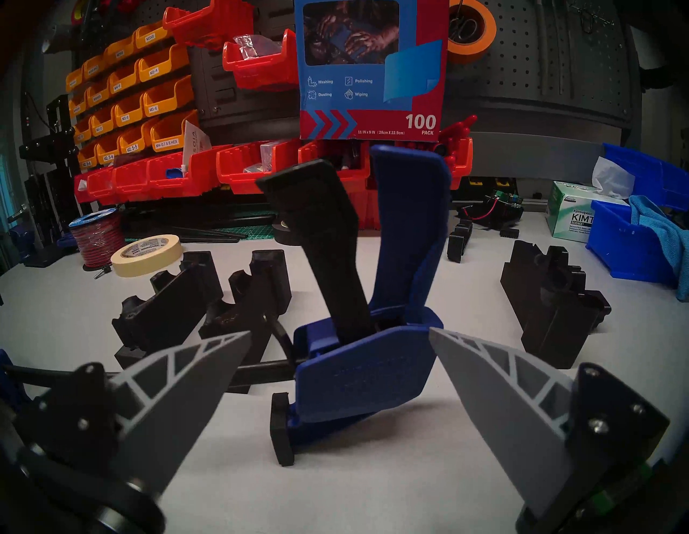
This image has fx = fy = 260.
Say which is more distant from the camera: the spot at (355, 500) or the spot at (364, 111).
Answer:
The spot at (364, 111)
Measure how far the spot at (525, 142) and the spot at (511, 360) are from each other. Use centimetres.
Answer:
About 52.3 cm
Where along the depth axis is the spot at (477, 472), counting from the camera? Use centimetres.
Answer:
About 12.8 cm
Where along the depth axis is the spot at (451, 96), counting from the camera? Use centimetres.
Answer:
About 44.8 cm
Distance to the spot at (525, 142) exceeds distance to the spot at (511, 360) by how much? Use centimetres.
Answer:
About 35.5 cm
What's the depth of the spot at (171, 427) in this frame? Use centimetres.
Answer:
About 5.9 cm
